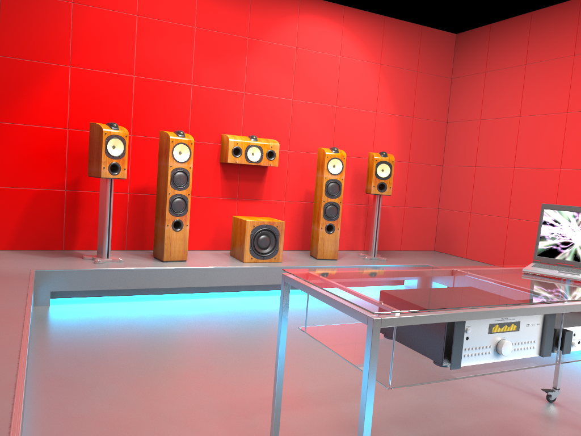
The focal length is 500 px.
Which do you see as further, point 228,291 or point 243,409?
point 228,291

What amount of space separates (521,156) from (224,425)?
408cm

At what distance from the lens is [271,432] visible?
1799 mm

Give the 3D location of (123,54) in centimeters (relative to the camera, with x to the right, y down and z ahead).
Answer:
(-140, -137, 422)

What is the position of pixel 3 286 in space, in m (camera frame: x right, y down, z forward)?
(-1.66, 0.40, 2.91)

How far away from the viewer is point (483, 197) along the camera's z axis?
209 inches

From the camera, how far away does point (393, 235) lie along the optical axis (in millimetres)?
5656

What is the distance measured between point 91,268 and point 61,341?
2.71 ft

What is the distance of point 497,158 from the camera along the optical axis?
203 inches

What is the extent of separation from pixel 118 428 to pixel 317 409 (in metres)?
0.83

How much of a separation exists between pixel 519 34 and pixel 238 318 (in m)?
3.91

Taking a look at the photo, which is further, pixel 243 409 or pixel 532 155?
pixel 532 155

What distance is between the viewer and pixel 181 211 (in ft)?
13.2

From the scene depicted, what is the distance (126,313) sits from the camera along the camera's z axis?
3.41 metres

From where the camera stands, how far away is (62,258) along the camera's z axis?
12.7 ft

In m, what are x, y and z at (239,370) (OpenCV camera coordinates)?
(-0.26, 0.78, 2.58)

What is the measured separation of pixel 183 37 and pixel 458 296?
3703 millimetres

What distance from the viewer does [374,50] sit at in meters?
5.28

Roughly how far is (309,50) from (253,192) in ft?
4.95

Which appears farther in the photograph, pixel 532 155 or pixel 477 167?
pixel 477 167

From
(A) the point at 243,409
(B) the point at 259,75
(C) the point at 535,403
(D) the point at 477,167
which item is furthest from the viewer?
(D) the point at 477,167

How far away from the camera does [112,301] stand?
12.0 ft

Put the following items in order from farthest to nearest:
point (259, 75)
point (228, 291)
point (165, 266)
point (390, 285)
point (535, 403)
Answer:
point (259, 75)
point (228, 291)
point (165, 266)
point (535, 403)
point (390, 285)
